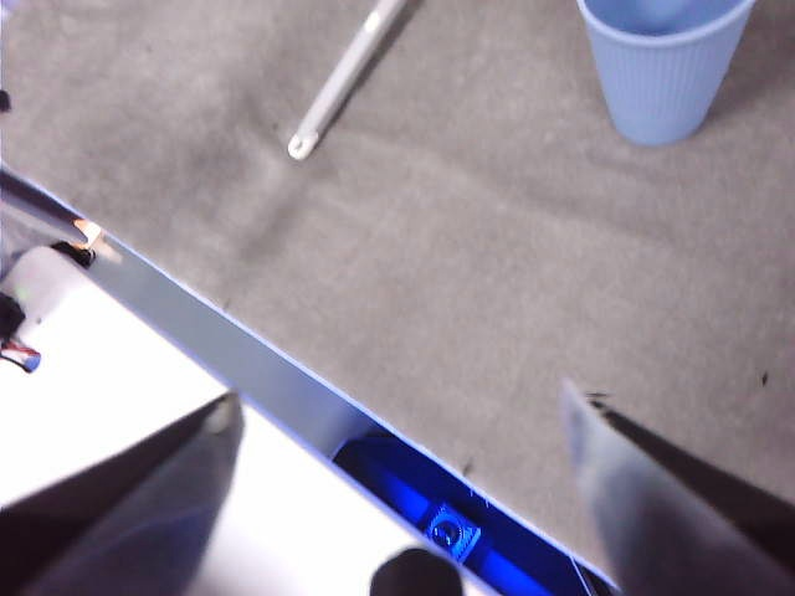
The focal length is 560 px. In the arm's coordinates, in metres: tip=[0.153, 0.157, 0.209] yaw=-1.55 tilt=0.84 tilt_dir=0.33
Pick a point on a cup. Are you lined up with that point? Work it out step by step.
Cup: at (665, 65)
Spot straight below the gripper: (519, 485)
Error right in the image ≈ 0.092 m
Error up in the image ≈ 0.169 m
Image right, in the arm's axes = (cos(yaw), sin(yaw)) = (cos(-1.55), sin(-1.55)) = (0.021, -1.000)
Image up, in the arm's axes = (-sin(yaw), cos(yaw)) = (1.000, 0.021)
Move = error right · image right + error up · image up = 0.092 · (0.021, -1.000) + 0.169 · (1.000, 0.021) = (0.171, -0.088) m
Target = tip + move = (0.153, 0.157) + (0.171, -0.088) = (0.324, 0.069) m
Length of the move = √(0.171² + (-0.088)²) = 0.192 m
Lined up (within 0.02 m)? 0.192 ≥ 0.02, so no
